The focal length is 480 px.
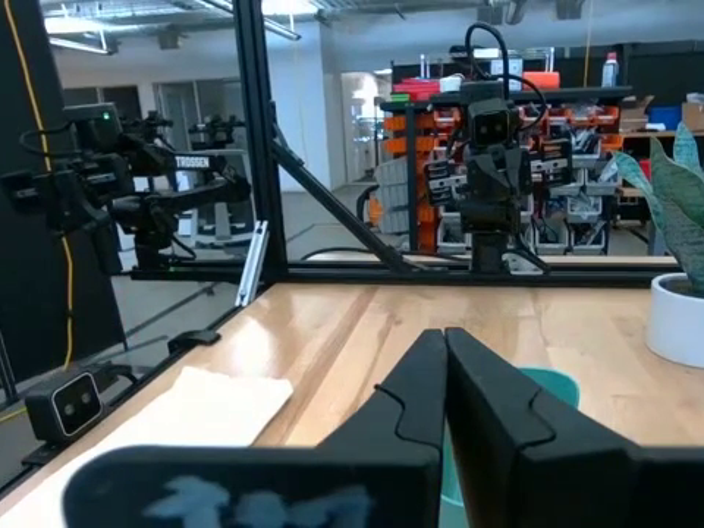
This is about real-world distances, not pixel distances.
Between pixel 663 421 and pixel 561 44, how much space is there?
4842mm

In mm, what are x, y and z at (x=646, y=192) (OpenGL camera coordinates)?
(303, 73, -461)

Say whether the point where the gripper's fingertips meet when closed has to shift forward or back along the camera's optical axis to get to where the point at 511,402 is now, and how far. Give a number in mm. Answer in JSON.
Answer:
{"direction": "back", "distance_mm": 40}

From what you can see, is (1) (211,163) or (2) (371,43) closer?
(1) (211,163)

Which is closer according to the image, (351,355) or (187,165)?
(351,355)

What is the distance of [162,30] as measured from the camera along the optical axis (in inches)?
204.32

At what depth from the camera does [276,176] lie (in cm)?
78.8

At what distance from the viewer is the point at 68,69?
5218 millimetres

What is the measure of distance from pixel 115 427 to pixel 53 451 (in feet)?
0.152

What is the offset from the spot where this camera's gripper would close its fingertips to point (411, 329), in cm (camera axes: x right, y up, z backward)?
(5.6, -6.4, -49.5)

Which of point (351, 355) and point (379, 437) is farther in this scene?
point (351, 355)

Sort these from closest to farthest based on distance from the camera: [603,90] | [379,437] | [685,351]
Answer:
[379,437], [685,351], [603,90]

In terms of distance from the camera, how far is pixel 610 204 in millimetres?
2107

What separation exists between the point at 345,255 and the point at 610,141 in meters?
1.766

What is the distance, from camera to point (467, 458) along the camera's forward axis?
0.081 metres

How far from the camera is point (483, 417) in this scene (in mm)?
70

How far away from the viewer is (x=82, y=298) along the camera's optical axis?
2385 mm

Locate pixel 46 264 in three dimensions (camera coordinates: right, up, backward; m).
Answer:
(-1.372, -0.004, -2.261)

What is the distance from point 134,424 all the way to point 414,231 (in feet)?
8.056

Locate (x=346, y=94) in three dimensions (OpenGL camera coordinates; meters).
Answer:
(-0.045, 1.888, -5.324)

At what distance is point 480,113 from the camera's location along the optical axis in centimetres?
58.4

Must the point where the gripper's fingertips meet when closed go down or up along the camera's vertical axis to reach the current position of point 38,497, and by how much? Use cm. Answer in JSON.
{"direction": "down", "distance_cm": 14.7}

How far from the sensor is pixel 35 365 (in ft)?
7.435

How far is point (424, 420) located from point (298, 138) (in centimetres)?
561.1

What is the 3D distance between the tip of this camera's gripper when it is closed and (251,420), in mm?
355

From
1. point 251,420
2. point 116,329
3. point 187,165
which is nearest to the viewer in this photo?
point 251,420

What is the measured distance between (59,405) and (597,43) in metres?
5.054
